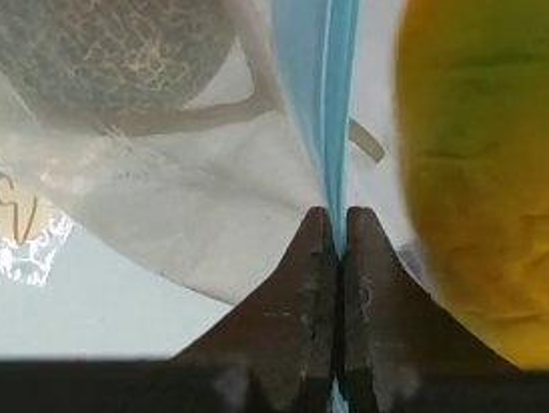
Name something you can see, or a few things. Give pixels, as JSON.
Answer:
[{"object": "grey-green bumpy ball", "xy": [53, 13]}]

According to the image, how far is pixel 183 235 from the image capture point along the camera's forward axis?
38.5 cm

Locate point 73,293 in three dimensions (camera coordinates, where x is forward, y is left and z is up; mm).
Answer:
(386, 95, -40)

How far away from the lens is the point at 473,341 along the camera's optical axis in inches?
3.34

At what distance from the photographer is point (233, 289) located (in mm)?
409

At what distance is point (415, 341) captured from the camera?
3.31 inches

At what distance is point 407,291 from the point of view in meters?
0.100

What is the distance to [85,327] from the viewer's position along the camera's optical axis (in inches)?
15.57

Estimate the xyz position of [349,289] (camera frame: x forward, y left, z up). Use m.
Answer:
(0.104, -0.010, -0.011)

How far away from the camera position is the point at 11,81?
31.5 cm

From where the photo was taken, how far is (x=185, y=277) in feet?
1.322
